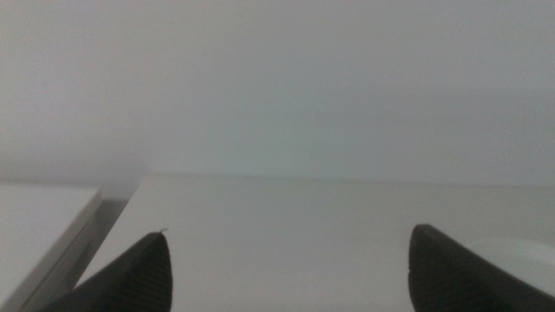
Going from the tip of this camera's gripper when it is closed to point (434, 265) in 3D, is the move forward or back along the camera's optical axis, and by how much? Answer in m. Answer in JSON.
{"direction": "back", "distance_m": 0.018}

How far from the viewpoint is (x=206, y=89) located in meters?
0.603

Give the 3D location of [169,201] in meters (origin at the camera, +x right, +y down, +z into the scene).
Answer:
(-0.169, 0.066, 0.592)

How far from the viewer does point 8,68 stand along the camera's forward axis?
23.03 inches

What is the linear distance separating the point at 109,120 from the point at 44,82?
0.345ft

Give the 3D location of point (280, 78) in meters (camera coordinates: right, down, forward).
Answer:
(-0.002, -0.122, 0.599)

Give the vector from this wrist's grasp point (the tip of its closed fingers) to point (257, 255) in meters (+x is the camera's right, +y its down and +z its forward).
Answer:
(-0.033, 0.092, 0.367)

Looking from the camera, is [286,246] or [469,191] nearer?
[286,246]

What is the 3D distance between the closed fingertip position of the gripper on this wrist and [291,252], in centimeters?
38.5

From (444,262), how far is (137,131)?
1.986 ft

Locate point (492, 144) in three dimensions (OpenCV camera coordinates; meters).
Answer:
(0.351, -0.023, 0.656)

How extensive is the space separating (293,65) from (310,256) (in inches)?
11.10

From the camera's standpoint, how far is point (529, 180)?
0.685 m

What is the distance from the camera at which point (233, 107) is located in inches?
24.26

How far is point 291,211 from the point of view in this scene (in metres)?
0.579

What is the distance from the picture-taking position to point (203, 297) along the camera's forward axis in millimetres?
420

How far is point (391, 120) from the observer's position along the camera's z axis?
63.8 centimetres

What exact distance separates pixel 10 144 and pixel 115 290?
2.263 ft

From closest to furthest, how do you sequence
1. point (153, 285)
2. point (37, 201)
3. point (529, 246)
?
1. point (153, 285)
2. point (529, 246)
3. point (37, 201)

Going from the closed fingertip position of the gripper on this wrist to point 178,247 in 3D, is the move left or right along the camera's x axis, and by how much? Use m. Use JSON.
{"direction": "left", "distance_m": 0.134}

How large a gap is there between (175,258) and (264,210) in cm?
15.3

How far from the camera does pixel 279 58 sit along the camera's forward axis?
23.07 inches

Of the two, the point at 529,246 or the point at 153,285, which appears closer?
the point at 153,285

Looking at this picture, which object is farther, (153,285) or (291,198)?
(291,198)

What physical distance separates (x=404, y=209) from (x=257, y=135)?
0.257 m

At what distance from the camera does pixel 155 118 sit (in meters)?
0.623

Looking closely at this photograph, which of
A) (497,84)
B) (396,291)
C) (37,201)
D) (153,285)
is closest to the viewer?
(153,285)
